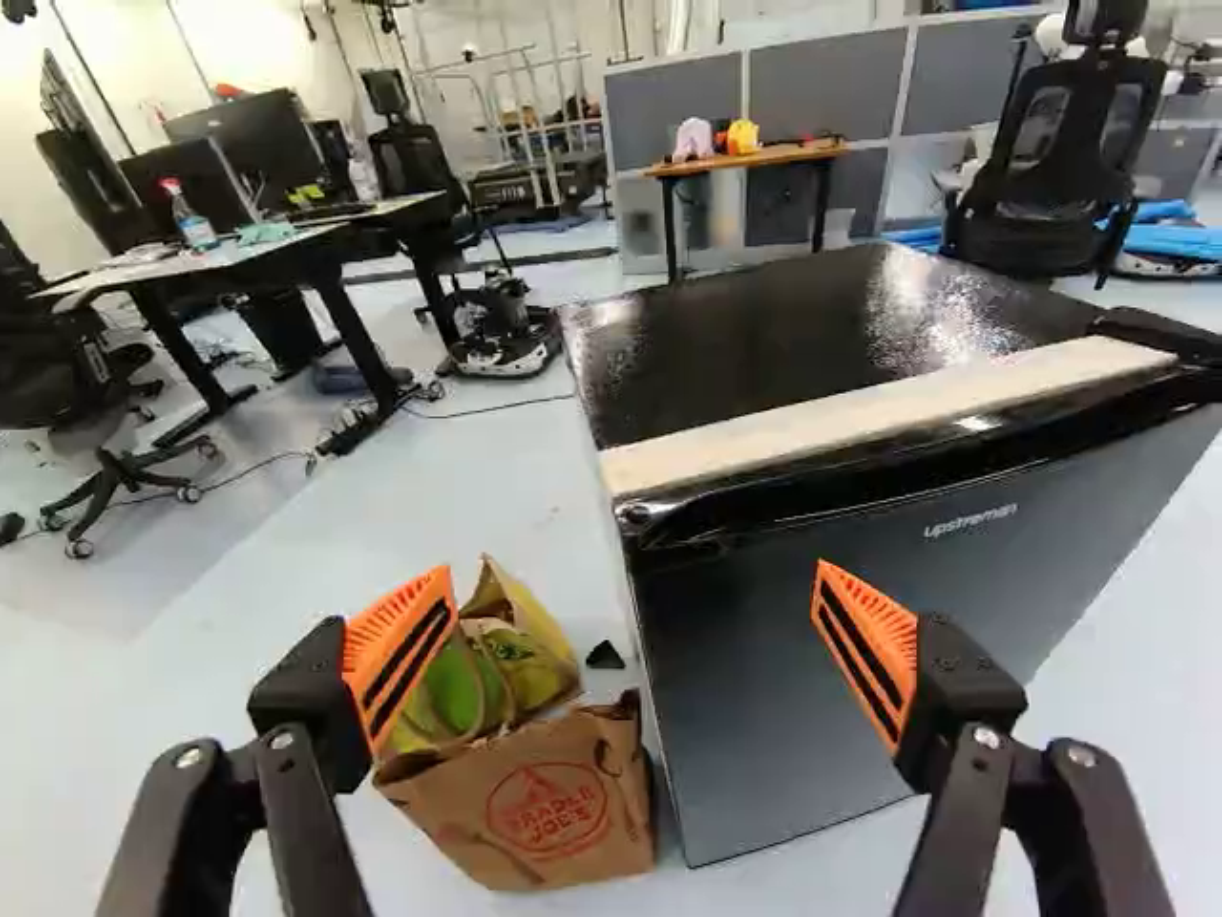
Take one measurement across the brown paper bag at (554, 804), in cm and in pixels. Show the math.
True span ~ 32.7 cm
Endpoints: (432, 838), (649, 778)
Span in pixels = sqrt((649 - 432)**2 + (838 - 778)**2) = 225 px
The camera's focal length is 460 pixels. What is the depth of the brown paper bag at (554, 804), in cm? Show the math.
Depth = focal length * true span / span in pixels = 460 * 32.7 / 225 = 66.9 cm
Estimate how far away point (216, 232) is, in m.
1.743
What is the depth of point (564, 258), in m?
4.059
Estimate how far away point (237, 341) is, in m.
3.373
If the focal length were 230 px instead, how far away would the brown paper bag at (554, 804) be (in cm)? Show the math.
Depth = focal length * true span / span in pixels = 230 * 32.7 / 225 = 33.4 cm
